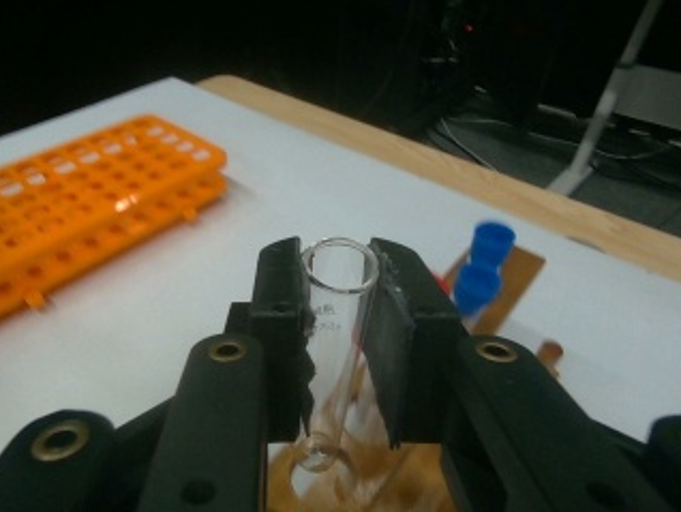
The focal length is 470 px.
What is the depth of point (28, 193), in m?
0.35
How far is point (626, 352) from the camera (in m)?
0.30
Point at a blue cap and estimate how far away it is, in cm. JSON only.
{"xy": [480, 281], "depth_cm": 17.9}
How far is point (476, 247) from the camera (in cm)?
19.4
